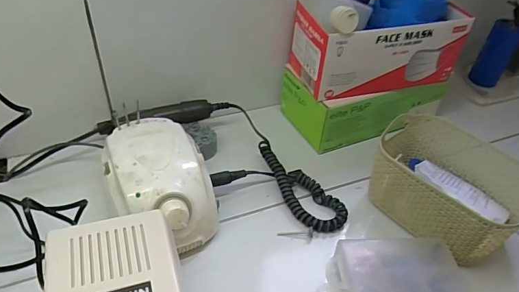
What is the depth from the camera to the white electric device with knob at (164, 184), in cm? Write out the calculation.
Edges: (141, 118), (180, 254)
Physical size parallel to the image plane ≈ 15.3 cm
Size in the image = √((180 − 141)² + (254 − 118)²) = 141 px
Focal length ≈ 400 px
Distance from the camera = focal length × physical size / size in the image = 400 × 15.3 / 141 = 43.4 cm
